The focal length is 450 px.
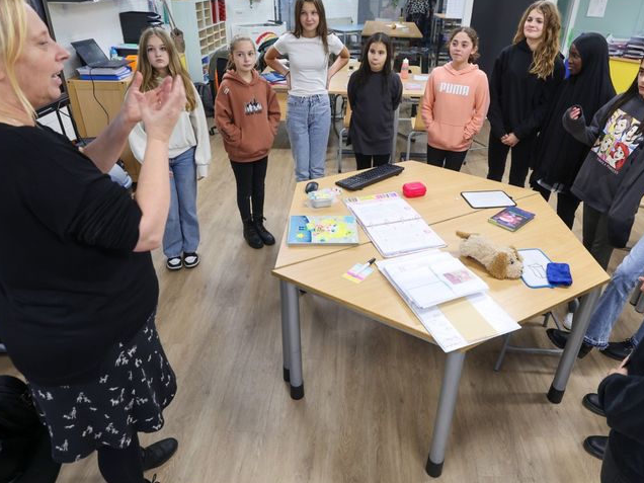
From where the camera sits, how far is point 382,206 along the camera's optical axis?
2.15 metres

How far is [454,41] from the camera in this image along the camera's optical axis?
286 cm

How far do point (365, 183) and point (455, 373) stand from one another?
115 cm

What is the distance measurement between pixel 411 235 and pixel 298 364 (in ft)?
2.51

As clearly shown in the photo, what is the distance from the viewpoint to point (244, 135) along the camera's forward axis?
2.86m

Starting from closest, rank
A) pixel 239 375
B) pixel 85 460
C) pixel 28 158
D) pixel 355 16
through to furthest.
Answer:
pixel 28 158 < pixel 85 460 < pixel 239 375 < pixel 355 16

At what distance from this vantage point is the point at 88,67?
3.69 m

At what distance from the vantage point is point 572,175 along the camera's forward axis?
2618 millimetres

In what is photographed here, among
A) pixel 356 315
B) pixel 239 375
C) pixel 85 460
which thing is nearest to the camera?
pixel 85 460

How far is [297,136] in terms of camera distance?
3.23m

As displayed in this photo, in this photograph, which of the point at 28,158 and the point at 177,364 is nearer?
the point at 28,158

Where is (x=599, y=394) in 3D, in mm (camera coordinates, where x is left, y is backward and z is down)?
(-713, -1115, 390)

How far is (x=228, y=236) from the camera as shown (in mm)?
3415

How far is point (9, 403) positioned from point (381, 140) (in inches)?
101

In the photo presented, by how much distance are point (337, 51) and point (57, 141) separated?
2756mm

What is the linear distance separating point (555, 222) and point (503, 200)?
10.8 inches

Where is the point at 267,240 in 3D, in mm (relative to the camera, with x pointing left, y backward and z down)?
(386, -3295, -11)

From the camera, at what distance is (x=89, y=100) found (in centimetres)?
373

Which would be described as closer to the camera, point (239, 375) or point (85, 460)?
point (85, 460)

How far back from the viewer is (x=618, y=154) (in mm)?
2100

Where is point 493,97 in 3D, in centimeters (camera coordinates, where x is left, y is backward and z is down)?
(-122, -307, -102)

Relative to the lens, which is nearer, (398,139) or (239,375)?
(239,375)

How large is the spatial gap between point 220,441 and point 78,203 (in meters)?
1.37
